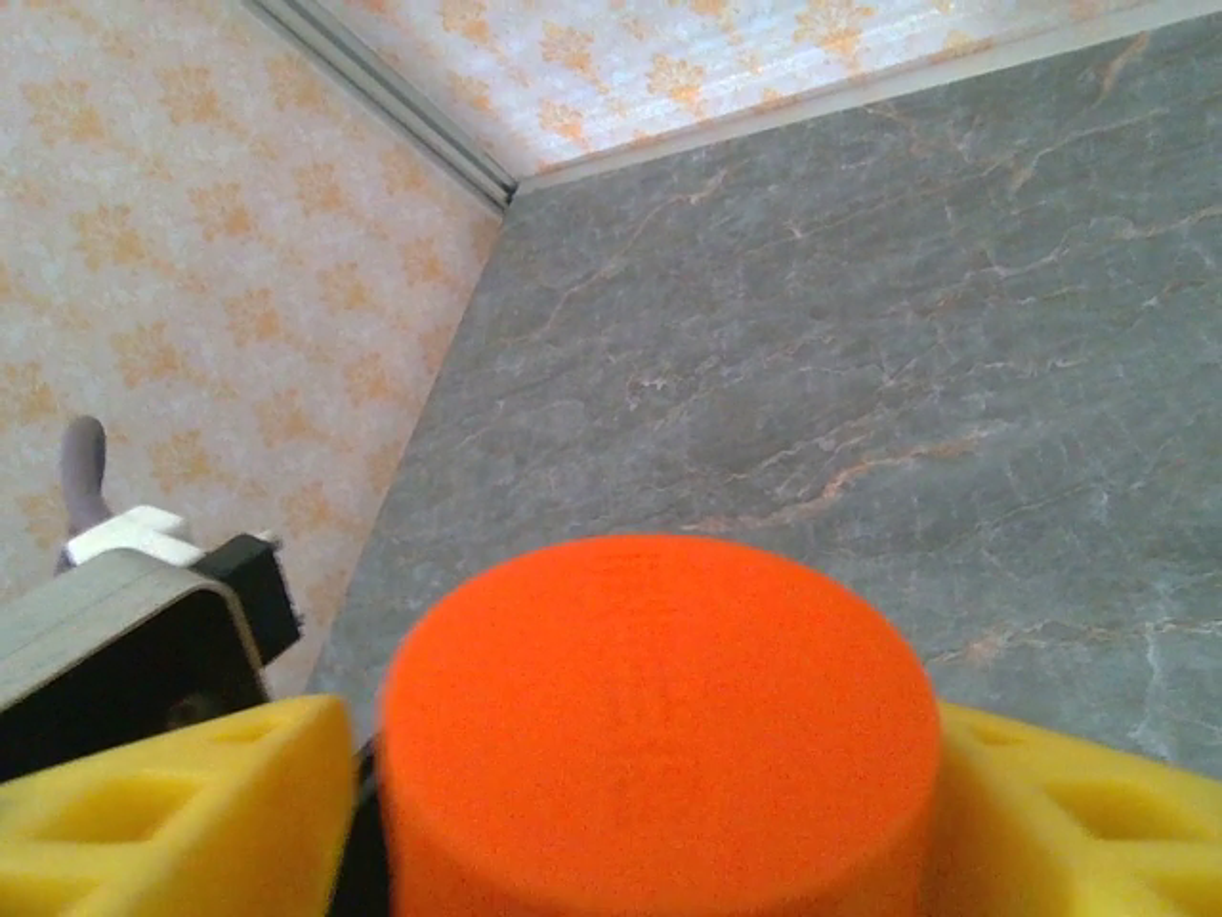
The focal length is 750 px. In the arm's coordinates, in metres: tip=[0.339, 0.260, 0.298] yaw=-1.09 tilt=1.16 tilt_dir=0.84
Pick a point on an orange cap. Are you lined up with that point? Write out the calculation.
Orange cap: at (638, 725)
Where the gripper would land if it went straight down: (621, 733)
Offset right in the picture ~ 0.020 m
Offset up in the picture ~ -0.006 m
Picture right, in the arm's axes = (cos(yaw), sin(yaw)) = (cos(-1.09), sin(-1.09)) = (0.462, -0.887)
Picture up, in the arm's axes = (-sin(yaw), cos(yaw)) = (0.887, 0.462)
Move = offset right * picture right + offset up * picture up = 0.020 * (0.462, -0.887) + (-0.006) * (0.887, 0.462) = (0.004, -0.021) m
Goal = tip + move = (0.339, 0.260) + (0.004, -0.021) = (0.343, 0.239) m
Distance to move = sqrt(0.004**2 + (-0.021)**2) = 0.021 m
Lined up (within 0.02 m)? 0.021 >= 0.02, so no
